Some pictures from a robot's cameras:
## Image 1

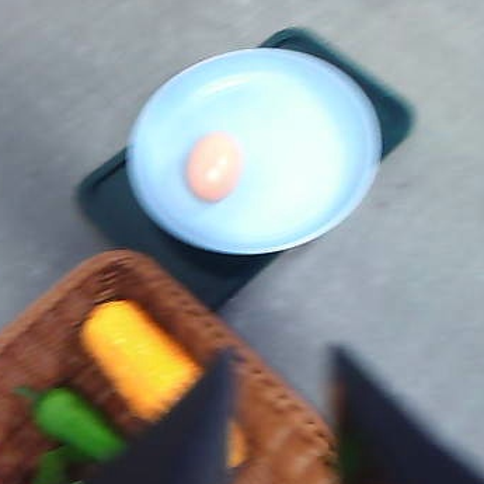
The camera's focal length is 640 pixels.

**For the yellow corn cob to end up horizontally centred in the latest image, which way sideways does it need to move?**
Right.

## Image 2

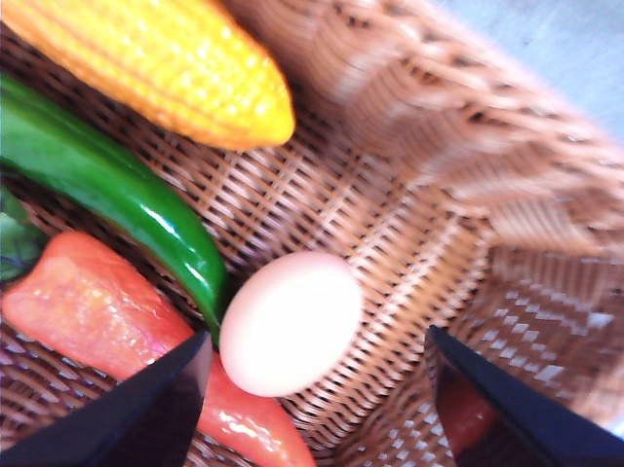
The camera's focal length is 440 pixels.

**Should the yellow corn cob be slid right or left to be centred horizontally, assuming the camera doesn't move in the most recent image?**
Right.

